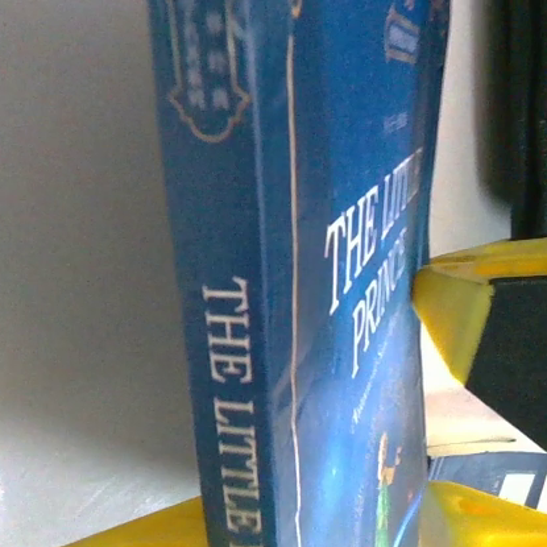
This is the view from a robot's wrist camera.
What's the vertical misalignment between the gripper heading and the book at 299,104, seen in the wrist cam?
up 6.9 cm
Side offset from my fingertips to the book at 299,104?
left 0.5 cm
